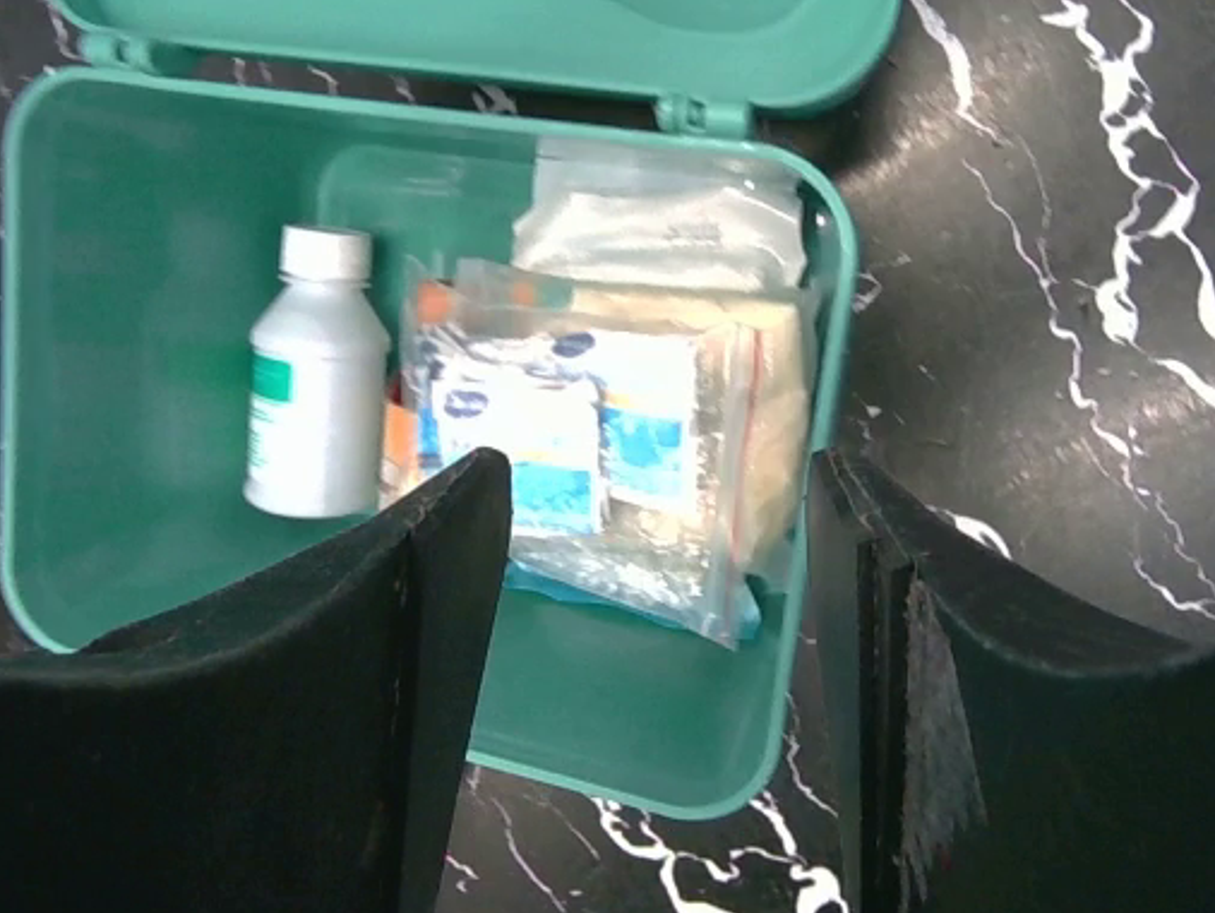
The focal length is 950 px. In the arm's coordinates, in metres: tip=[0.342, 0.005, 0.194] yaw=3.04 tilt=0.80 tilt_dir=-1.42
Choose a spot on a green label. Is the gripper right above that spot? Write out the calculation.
Green label: at (272, 378)
Where the gripper would land: (776, 370)
Gap right in the picture ≈ -0.173 m
Gap up in the picture ≈ -0.010 m
Picture right, in the arm's axes = (cos(yaw), sin(yaw)) = (cos(3.04), sin(3.04)) = (-0.995, 0.101)
Picture up, in the arm's axes = (-sin(yaw), cos(yaw)) = (-0.101, -0.995)
Move = gap right * picture right + gap up * picture up = -0.173 * (-0.995, 0.101) + (-0.010) * (-0.101, -0.995) = (0.173, -0.008) m
Goal = tip + move = (0.342, 0.005) + (0.173, -0.008) = (0.515, -0.003) m
Length of the move = sqrt(0.173^2 + (-0.008)^2) = 0.173 m
Lined up (within 0.02 m)? 0.173 >= 0.02, so no
